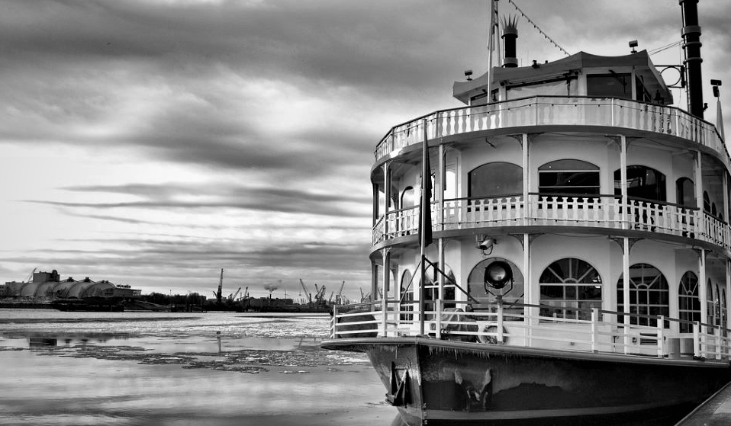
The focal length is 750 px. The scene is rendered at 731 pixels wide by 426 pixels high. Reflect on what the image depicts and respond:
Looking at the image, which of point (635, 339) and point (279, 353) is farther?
point (279, 353)

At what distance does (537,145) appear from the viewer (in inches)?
661

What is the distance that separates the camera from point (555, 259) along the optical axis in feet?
53.4

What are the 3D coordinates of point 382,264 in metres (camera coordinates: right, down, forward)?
(0.43, 1.29, 19.06)

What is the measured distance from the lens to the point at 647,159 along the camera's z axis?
57.2 ft

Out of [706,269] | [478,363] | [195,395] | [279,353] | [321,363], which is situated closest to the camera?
[478,363]

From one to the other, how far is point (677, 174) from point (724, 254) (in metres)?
2.13

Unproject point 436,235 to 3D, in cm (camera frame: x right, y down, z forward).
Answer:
(155, 50, 1648)

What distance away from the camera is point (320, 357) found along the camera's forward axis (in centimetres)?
4066

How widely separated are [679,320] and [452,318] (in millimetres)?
4392

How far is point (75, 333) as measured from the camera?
63131 mm

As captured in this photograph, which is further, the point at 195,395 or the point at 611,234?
the point at 195,395

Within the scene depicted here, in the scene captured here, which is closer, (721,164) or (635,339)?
(635,339)

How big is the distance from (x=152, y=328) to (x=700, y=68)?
6434 cm

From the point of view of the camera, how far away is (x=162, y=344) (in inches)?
1976

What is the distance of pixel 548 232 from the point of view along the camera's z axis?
1550 cm

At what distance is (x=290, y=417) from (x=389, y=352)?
546 centimetres

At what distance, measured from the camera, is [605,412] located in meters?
14.0

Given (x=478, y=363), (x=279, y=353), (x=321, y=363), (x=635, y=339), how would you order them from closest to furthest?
(x=478, y=363) → (x=635, y=339) → (x=321, y=363) → (x=279, y=353)

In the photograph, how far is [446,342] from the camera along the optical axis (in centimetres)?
1288

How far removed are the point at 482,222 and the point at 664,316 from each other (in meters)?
4.04

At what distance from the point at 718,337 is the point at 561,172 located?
481 centimetres

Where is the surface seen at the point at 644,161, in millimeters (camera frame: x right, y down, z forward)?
(6355, -1169, 17405)
